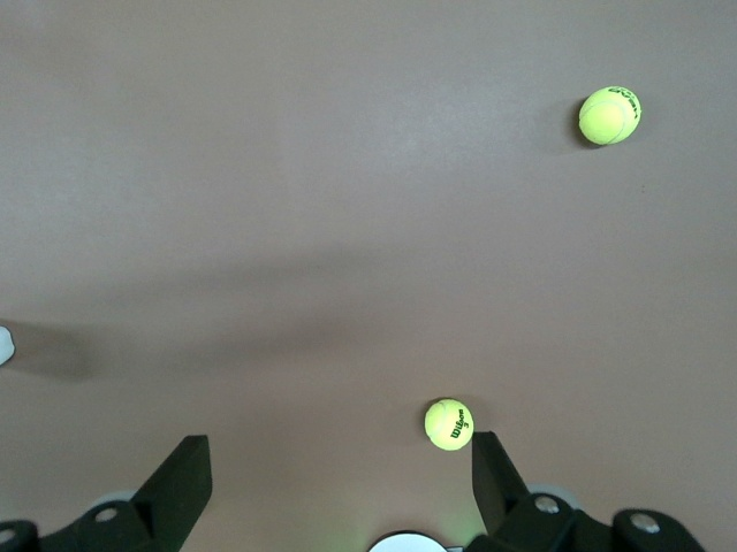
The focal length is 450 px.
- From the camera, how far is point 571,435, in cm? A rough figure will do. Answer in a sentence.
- The distance from the camera to point 571,435 is 67cm.
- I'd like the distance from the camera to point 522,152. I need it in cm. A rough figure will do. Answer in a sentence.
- Relative to the camera, point 522,152 sits at a depth of 58cm.
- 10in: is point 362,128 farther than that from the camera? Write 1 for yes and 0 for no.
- 1
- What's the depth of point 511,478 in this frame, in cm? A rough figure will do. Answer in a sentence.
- The camera is separated from point 511,478 by 12cm.
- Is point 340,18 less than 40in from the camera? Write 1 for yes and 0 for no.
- 1
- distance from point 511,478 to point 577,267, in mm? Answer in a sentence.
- Point 511,478 and point 577,267 are 560mm apart.
